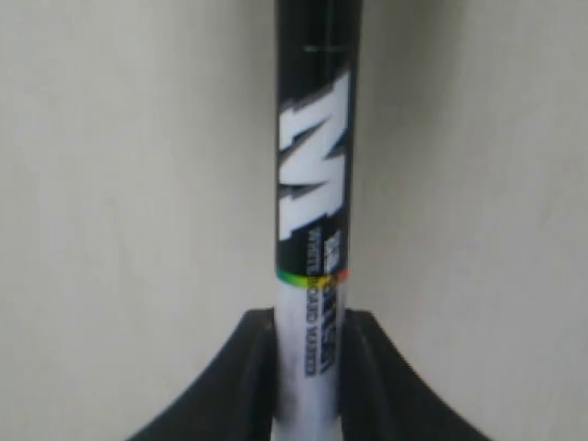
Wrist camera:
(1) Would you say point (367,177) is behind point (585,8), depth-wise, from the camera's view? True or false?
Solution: true
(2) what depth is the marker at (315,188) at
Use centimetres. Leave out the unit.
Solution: 9.0
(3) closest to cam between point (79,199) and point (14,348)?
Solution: point (79,199)
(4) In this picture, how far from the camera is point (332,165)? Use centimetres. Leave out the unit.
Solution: 8.9
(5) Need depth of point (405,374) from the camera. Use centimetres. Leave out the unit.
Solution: 8.9
